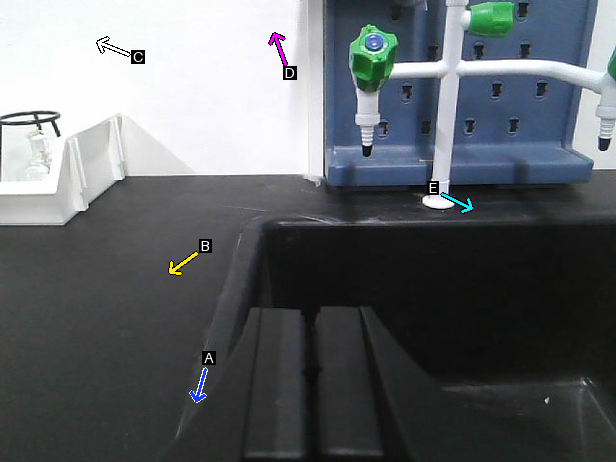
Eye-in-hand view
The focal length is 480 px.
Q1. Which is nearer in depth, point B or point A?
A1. point A

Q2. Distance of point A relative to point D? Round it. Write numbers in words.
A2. fifty-eight centimetres

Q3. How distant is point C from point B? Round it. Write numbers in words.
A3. forty-four centimetres

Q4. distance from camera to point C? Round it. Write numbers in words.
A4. seventy-five centimetres

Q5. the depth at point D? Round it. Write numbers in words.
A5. seventy-four centimetres

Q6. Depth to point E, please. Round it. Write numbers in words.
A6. sixty-seven centimetres

